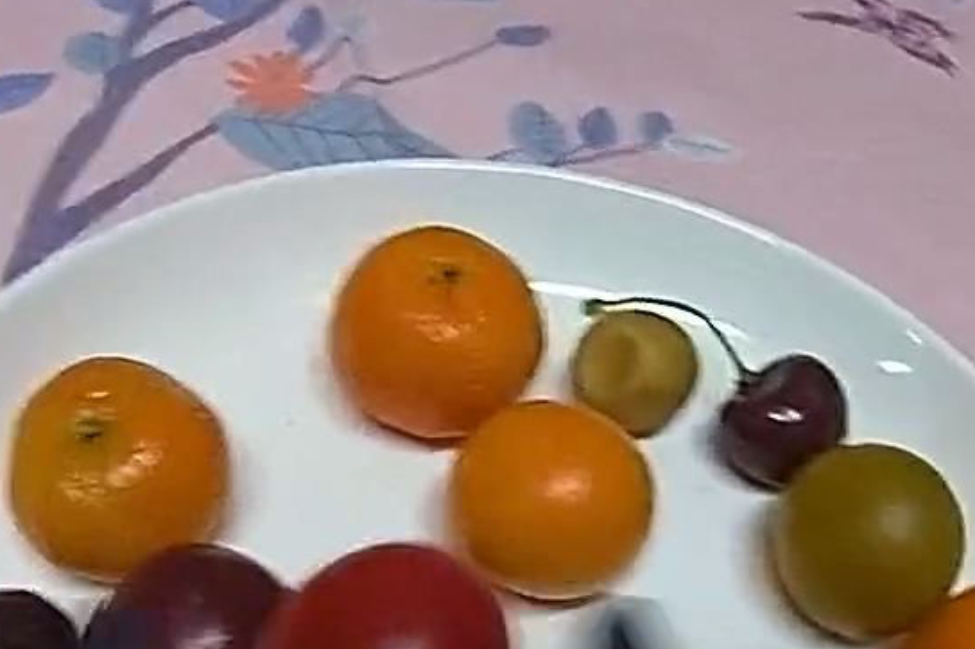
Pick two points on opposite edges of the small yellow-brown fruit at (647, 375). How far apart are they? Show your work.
True span ~ 2.8 cm
Endpoints: (581, 335), (688, 400)
Apparent span = sqrt((688 - 581)**2 + (400 - 335)**2) = 125 px
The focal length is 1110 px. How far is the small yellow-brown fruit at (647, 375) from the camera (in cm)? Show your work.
Distance from the camera = focal length * true span / apparent span = 1110 * 2.8 / 125 = 24.9 cm
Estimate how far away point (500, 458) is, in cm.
19.7
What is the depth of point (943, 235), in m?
0.308
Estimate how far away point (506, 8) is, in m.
0.374
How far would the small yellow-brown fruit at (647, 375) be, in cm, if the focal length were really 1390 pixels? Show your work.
Distance from the camera = focal length * true span / apparent span = 1390 * 2.8 / 125 = 31.1 cm
